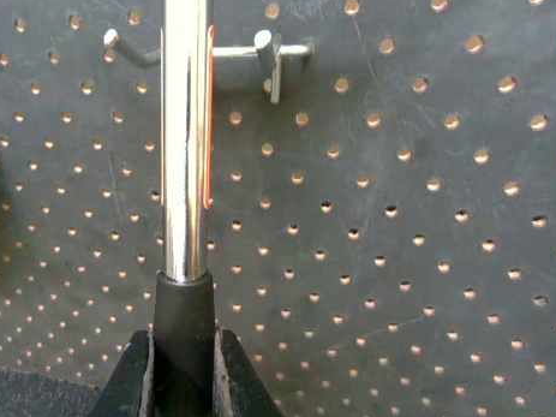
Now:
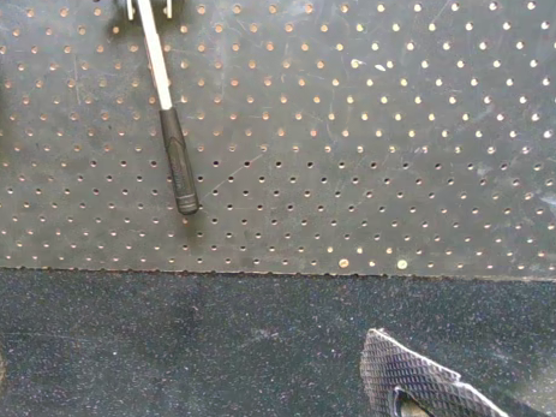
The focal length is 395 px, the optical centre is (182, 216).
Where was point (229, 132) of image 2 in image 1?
[369, 282]
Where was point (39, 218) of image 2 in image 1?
[79, 339]
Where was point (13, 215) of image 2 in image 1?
[49, 331]
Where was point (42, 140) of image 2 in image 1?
[74, 258]
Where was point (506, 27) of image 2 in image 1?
out of view
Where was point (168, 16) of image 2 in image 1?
[273, 99]
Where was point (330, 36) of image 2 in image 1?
out of view
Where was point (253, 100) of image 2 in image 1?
[425, 241]
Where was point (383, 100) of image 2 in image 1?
out of view
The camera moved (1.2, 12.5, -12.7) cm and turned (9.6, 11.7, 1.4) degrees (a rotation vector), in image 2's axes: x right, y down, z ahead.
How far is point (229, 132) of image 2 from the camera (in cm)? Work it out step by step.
In image 1: (369, 282)
Lens distortion: small
With the camera's turn undone = (369, 282) rotated by (-9.6, -11.7, -1.4) degrees = (285, 342)
Disparity in y = 342 - 132 = 210 px
Pixels from centre = 342 - 216 = 126 px
Depth = (focal length * move down - pixels from centre * move ahead) / disparity = (395 * 12.5 - 126 * (-12.7)) / 210 = (4937.5 - (-1600.2)) / 210 = 6537.7 / 210 = 31.1 cm
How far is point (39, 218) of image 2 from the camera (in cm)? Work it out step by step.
In image 1: (79, 339)
Lens distortion: small
With the camera's turn undone = (79, 339) rotated by (-9.6, -11.7, -1.4) degrees = (-21, 435)
Disparity in y = 435 - 218 = 217 px
Pixels from centre = 435 - 216 = 219 px
Depth = (focal length * move down - pixels from centre * move ahead) / disparity = (395 * 12.5 - 219 * (-12.7)) / 217 = (4937.5 - (-2781.3)) / 217 = 7718.8 / 217 = 35.6 cm
